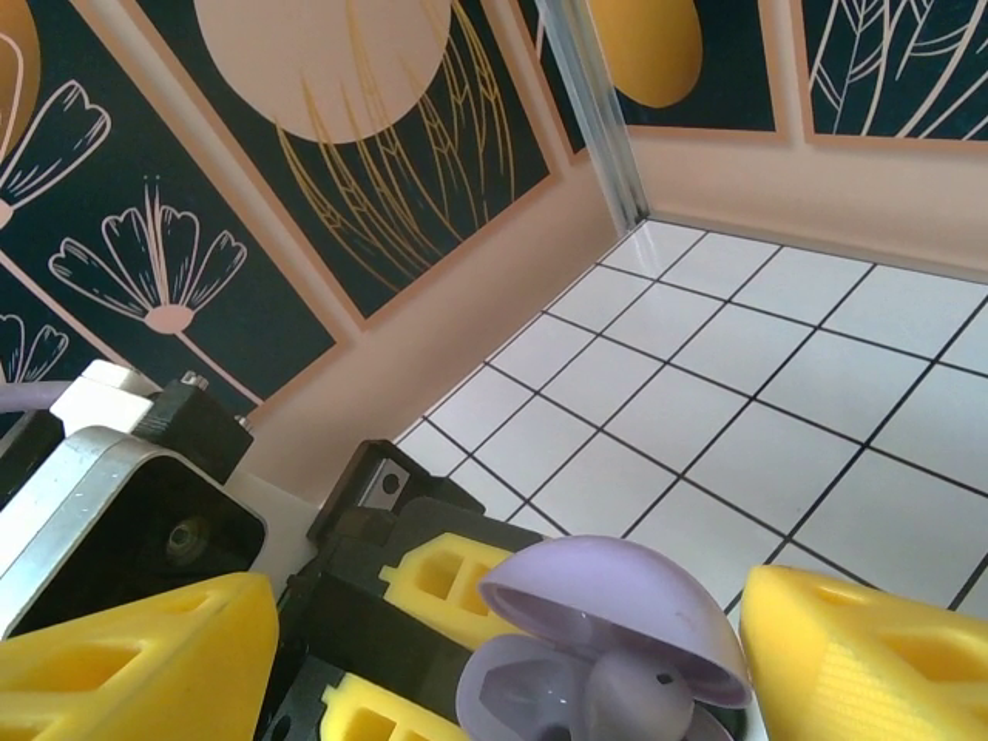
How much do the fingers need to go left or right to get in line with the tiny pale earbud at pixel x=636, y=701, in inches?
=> Just about 0.8 in to the right.
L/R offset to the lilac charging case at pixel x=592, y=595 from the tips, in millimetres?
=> I'd say 14 mm to the right.
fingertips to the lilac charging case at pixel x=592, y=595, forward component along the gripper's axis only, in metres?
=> 0.005 m from the fingertips.
